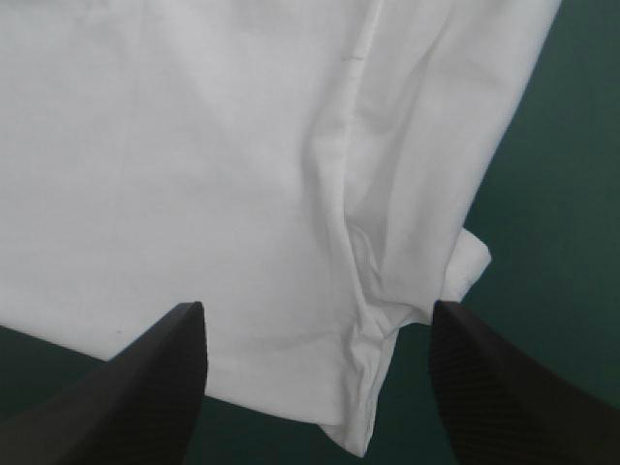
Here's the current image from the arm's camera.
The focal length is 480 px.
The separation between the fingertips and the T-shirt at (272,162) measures 11.8 cm.
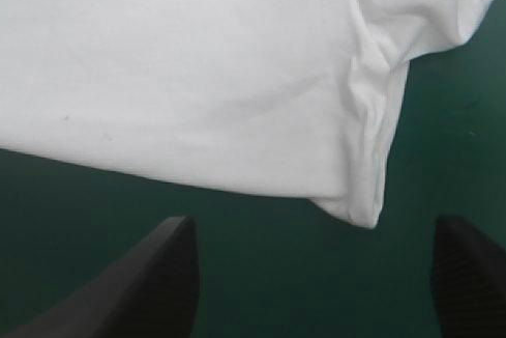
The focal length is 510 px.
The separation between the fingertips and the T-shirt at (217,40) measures 11.0 cm.
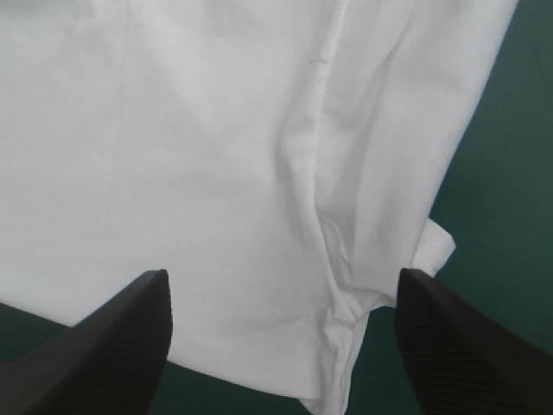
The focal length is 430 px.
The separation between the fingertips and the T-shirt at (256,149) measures 10.7 cm.
